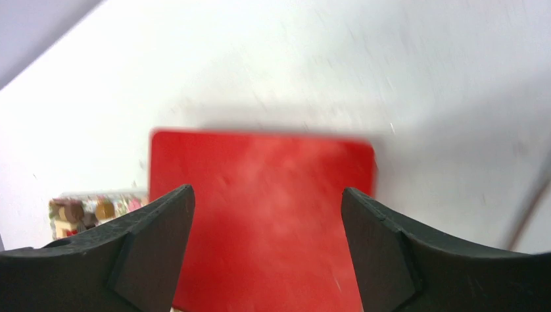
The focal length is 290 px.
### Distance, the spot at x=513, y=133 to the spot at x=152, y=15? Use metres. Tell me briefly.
About 0.448 meters apart.

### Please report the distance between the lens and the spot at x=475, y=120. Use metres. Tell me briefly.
Depth: 0.261 meters.

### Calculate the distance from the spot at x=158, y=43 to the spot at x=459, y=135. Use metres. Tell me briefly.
Approximately 0.387 meters.

